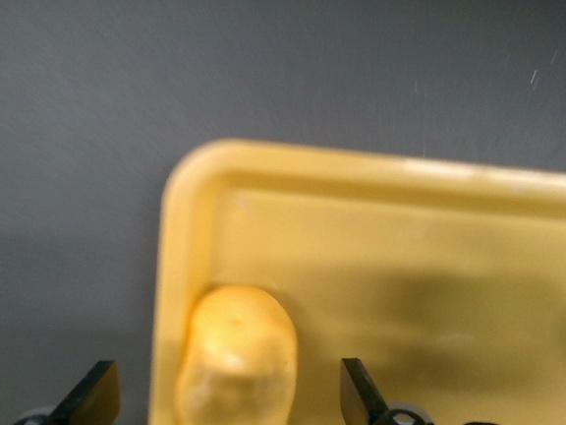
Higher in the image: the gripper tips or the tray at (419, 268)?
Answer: the tray at (419, 268)
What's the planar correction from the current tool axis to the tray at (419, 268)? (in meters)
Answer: 0.109 to the right, 0.040 up
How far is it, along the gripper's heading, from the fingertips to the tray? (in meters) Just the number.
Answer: 0.067
